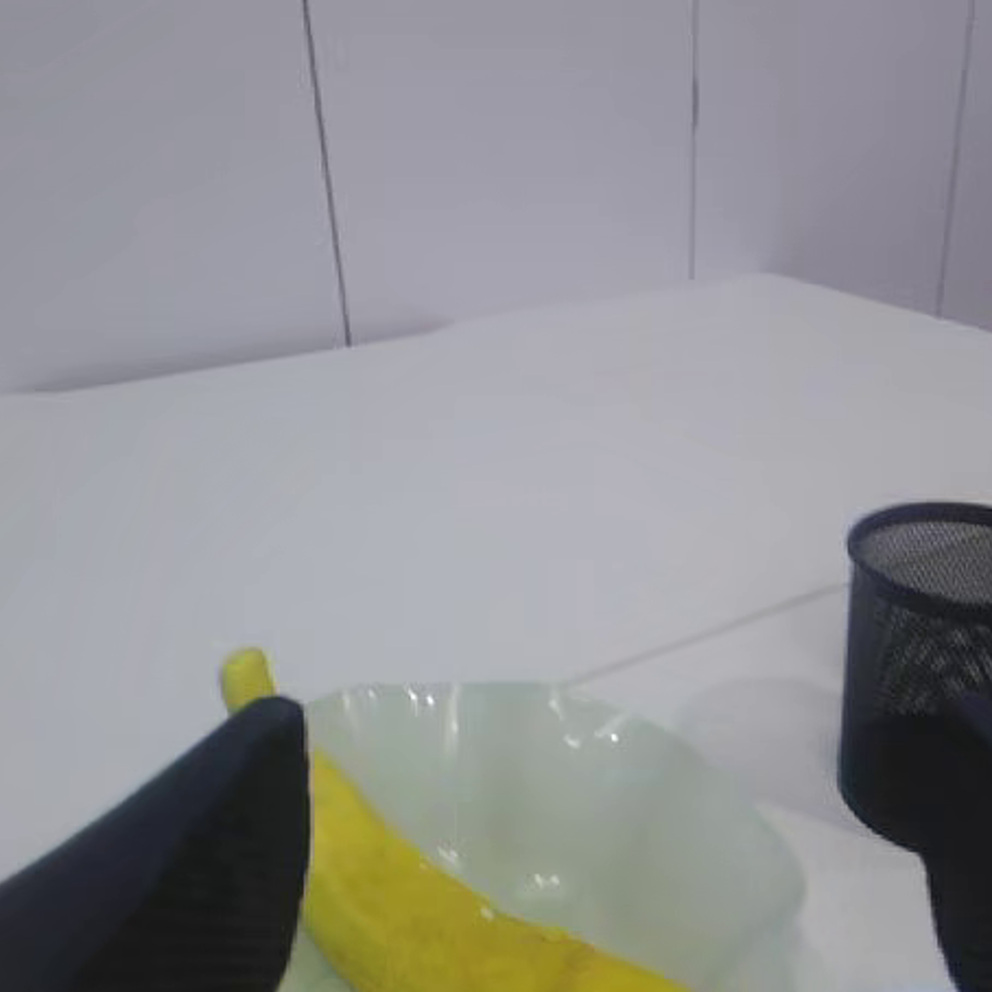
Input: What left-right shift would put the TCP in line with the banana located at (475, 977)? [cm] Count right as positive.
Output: -3.7
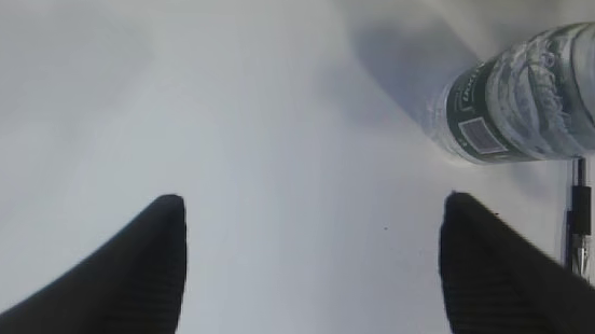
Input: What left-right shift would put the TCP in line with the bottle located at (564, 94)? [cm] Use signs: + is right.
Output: +10.2
